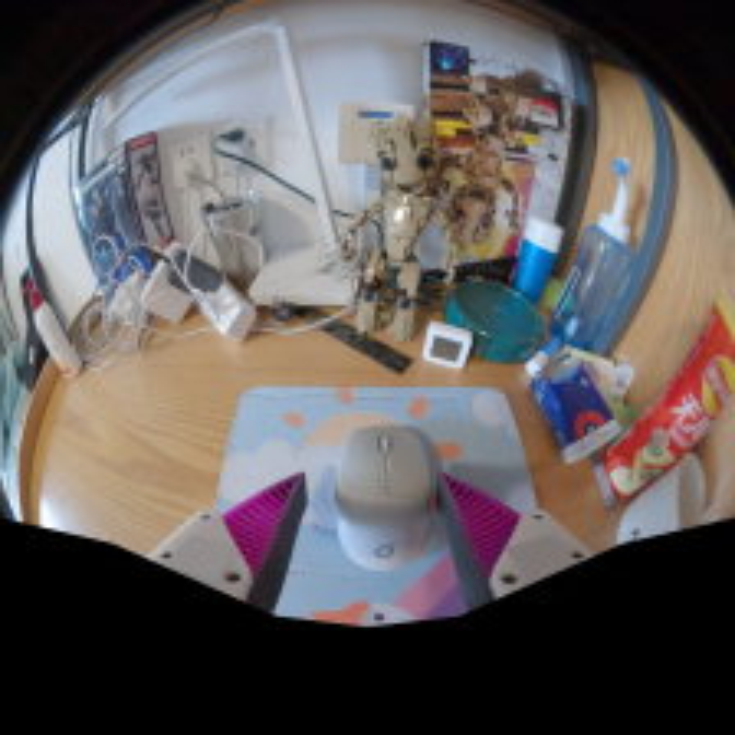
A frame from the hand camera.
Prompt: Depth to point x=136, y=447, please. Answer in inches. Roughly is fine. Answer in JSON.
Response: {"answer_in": 8}

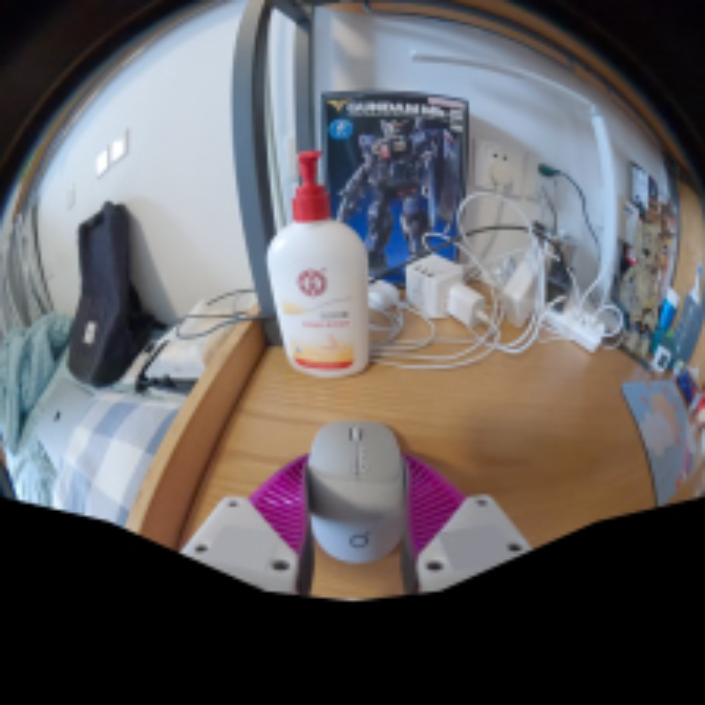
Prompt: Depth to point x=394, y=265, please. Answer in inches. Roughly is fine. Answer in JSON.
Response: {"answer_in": 20}

